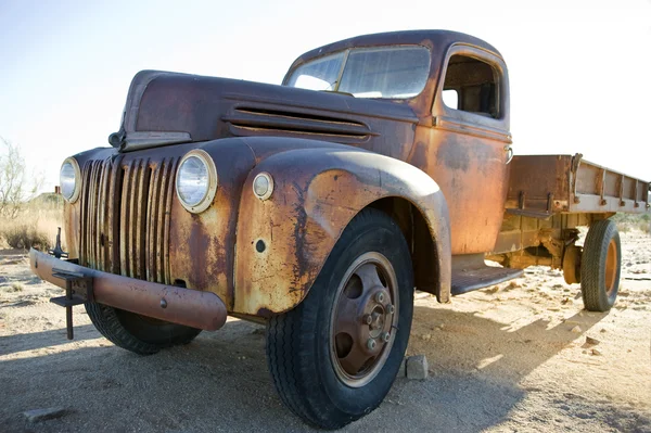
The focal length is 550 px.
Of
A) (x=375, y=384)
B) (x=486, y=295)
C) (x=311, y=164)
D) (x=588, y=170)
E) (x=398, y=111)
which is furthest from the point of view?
(x=486, y=295)

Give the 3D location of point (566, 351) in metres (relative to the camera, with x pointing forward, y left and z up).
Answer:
(3.98, -1.74, -0.97)

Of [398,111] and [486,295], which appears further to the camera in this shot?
[486,295]

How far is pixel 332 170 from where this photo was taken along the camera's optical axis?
2324 mm

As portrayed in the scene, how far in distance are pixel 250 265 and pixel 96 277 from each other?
2.63 ft

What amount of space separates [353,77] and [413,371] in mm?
2032

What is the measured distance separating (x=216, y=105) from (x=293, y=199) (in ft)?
2.94

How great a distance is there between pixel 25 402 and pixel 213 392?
0.90 metres

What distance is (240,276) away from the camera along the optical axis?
2.26 meters

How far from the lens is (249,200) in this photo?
7.39 feet

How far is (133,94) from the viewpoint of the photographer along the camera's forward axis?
2865mm

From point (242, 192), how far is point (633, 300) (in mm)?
5498

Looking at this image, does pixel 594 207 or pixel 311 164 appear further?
pixel 594 207

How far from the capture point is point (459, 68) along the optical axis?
175 inches

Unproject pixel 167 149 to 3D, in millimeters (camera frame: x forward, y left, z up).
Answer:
(2654, 758, 323)

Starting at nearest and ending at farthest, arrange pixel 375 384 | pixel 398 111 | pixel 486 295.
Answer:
pixel 375 384, pixel 398 111, pixel 486 295

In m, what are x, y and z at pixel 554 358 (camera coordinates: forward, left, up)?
(3.79, -1.57, -0.97)

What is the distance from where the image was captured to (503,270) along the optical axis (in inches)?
162

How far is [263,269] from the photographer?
86.9 inches

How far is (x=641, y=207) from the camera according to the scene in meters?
6.52

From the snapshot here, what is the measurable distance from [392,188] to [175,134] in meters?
1.11

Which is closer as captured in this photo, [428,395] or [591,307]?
[428,395]

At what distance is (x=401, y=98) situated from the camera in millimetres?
3652
